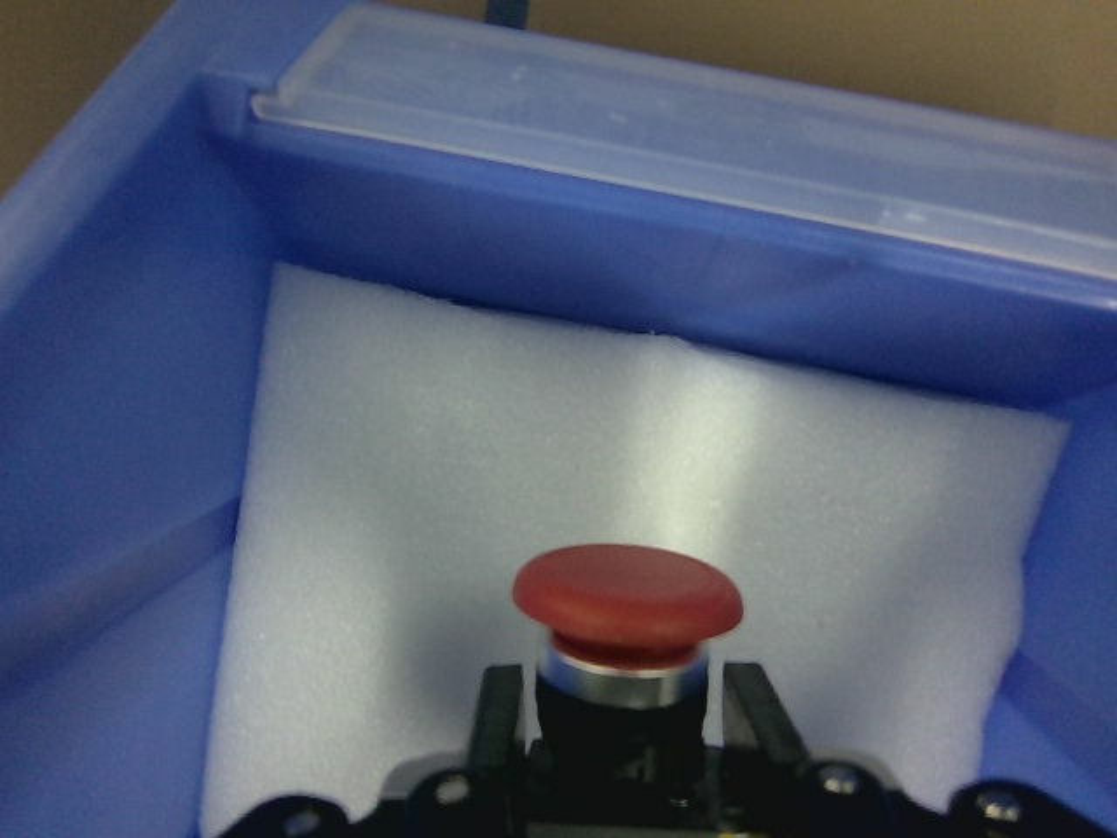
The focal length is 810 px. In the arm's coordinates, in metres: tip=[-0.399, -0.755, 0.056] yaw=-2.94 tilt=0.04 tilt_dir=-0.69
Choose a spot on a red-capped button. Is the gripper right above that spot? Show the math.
Red-capped button: at (625, 606)
Where the gripper would land: (621, 711)
Gap right in the picture ≈ 0.000 m
Gap up in the picture ≈ 0.026 m
Picture right, in the arm's axes = (cos(yaw), sin(yaw)) = (cos(-2.94), sin(-2.94)) = (-0.980, -0.200)
Picture up, in the arm's axes = (-sin(yaw), cos(yaw)) = (0.200, -0.980)
Move = gap right × picture right + gap up × picture up = 0.000 × (-0.980, -0.200) + 0.026 × (0.200, -0.980) = (0.005, -0.025) m
Target = tip + move = (-0.399, -0.755) + (0.005, -0.025) = (-0.394, -0.780) m
Length of the move = √(0.005² + (-0.025)²) = 0.025 m
Lined up (within 0.02 m)? 0.025 ≥ 0.02, so no
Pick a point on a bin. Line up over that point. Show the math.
Bin: at (555, 178)
Where the gripper would land: (621, 711)
Gap right in the picture ≈ -0.010 m
Gap up in the picture ≈ 0.099 m
Picture right, in the arm's axes = (cos(yaw), sin(yaw)) = (cos(-2.94), sin(-2.94)) = (-0.980, -0.200)
Picture up, in the arm's axes = (-sin(yaw), cos(yaw)) = (0.200, -0.980)
Move = gap right × picture right + gap up × picture up = -0.010 × (-0.980, -0.200) + 0.099 × (0.200, -0.980) = (0.030, -0.095) m
Target = tip + move = (-0.399, -0.755) + (0.030, -0.095) = (-0.369, -0.850) m
Length of the move = √(0.030² + (-0.095)²) = 0.100 m
Lined up already (within 0.02 m)? 0.100 ≥ 0.02, so no
